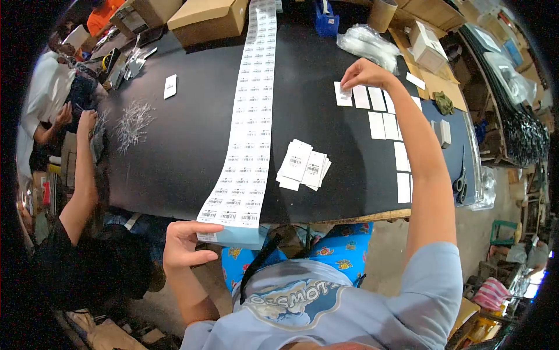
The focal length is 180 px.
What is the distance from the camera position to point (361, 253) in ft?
1.533

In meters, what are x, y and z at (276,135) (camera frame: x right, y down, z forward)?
(-0.030, -0.082, 0.393)

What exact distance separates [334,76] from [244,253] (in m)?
0.536

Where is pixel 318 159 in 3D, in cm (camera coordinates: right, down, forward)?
(6.3, -2.9, 38.3)

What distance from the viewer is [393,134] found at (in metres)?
0.397

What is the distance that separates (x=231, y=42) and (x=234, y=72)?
0.477 ft

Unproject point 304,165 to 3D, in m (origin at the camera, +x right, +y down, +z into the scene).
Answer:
(0.031, -0.016, 0.381)

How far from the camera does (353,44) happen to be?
40.8cm

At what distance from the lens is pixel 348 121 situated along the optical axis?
1.321 ft

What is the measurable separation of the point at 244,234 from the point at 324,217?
19.6 centimetres

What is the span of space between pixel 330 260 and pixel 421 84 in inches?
24.32

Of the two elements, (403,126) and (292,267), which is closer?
(403,126)

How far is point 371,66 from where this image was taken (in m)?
0.303

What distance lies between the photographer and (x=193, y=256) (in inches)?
8.09

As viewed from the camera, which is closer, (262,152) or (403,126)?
(403,126)

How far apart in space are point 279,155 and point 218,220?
0.657ft

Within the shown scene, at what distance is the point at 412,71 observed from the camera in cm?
43.2

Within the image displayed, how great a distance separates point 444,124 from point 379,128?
24.4 cm

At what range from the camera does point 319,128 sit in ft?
1.306

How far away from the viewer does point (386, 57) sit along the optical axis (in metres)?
0.390
